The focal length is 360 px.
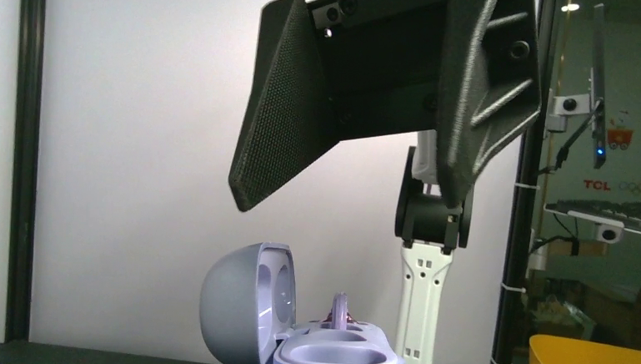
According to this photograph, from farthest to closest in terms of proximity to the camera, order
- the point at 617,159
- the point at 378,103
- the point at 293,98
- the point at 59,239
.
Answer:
the point at 617,159
the point at 59,239
the point at 378,103
the point at 293,98

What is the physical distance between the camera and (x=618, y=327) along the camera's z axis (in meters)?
2.476

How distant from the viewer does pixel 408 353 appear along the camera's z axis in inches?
16.65

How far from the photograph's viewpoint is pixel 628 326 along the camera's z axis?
2.450m

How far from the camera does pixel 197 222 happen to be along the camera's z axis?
76.6 centimetres

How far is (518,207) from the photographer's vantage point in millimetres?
688

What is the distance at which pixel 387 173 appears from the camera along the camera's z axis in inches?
28.81

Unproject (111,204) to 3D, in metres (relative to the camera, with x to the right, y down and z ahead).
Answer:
(-0.440, 0.048, 0.778)

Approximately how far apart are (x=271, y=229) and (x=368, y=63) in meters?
0.631

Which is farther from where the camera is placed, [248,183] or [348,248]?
[348,248]

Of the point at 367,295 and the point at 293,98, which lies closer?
the point at 293,98

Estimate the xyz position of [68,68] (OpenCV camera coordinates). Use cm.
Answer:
(-52.4, -23.6, 76.8)

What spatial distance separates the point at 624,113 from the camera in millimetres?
2212

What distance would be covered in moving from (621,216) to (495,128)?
2.055ft

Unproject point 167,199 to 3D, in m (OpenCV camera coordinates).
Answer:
(-0.317, 0.037, 0.768)

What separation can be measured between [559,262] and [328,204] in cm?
265.3

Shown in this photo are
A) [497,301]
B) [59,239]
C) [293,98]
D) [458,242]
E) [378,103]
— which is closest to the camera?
[293,98]

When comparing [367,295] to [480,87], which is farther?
[367,295]

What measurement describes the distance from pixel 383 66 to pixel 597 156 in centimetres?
51.7

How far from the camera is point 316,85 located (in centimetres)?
15.1

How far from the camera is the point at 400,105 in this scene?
154 millimetres

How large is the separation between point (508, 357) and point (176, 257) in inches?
27.90

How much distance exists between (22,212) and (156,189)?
27.7cm
